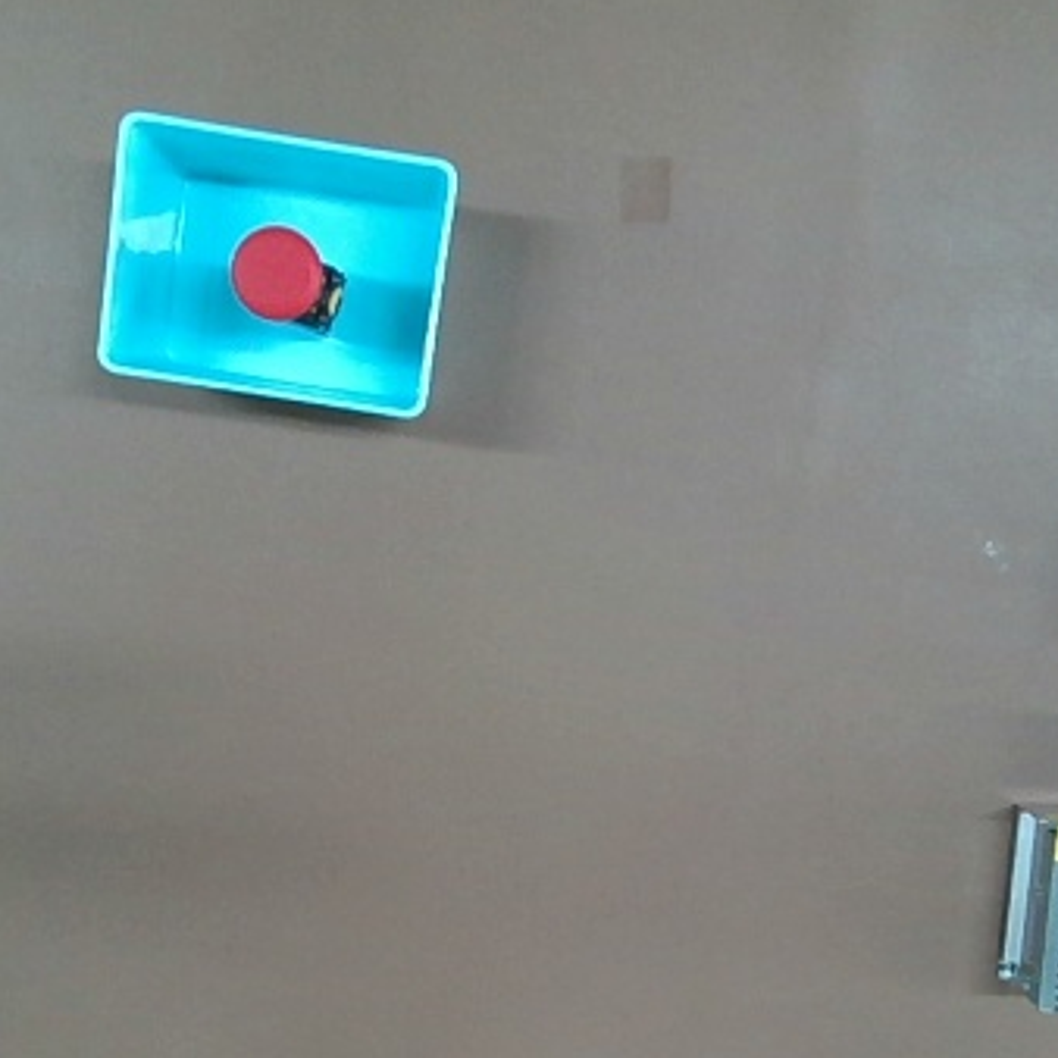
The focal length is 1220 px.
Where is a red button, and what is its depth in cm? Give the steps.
Position in the image: (280, 270)
Endpoints: (244, 241), (312, 309)
Span in pixels = sqrt((312 - 244)^2 + (309 - 241)^2) = 96 px
Actual span: about 4.0 cm
Distance from the camera = focal length * actual span / span in pixels = 1220 * 4.0 / 96 = 50.8 cm
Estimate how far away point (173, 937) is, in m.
0.64
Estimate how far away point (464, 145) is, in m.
0.57
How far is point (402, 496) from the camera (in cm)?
60.2
